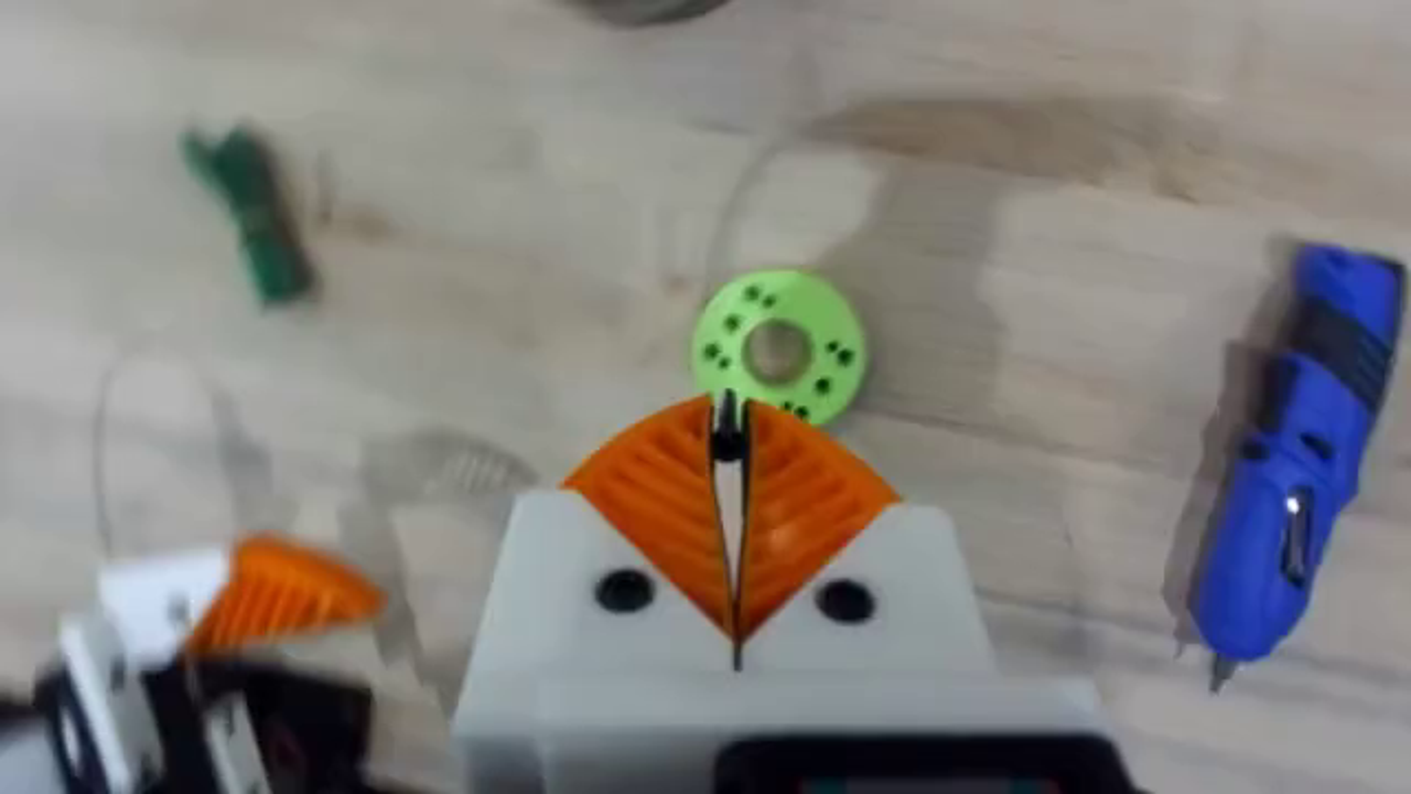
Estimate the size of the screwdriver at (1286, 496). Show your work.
True size ≈ 22.5 cm
Edges: (1230, 676), (1364, 253)
Size in pixels = √((1364 - 1230)² + (676 - 253)²) = 444 px
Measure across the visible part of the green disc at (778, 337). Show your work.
True size ≈ 8.9 cm
Edges: (701, 316), (866, 363)
Size in pixels = √((866 - 701)² + (363 - 316)²) = 172 px
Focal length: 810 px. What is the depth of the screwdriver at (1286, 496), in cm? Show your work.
Distance from the camera = focal length × true size / size in pixels = 810 × 22.5 / 444 = 41.0 cm
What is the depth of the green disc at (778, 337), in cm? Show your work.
Distance from the camera = focal length × true size / size in pixels = 810 × 8.9 / 172 = 41.9 cm
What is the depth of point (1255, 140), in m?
0.40
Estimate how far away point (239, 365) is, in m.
0.47
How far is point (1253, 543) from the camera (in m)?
0.40
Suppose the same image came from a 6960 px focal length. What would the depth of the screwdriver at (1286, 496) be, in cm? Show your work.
Distance from the camera = focal length × true size / size in pixels = 6960 × 22.5 / 444 = 352.7 cm
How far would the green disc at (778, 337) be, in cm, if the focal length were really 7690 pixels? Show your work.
Distance from the camera = focal length × true size / size in pixels = 7690 × 8.9 / 172 = 397.9 cm
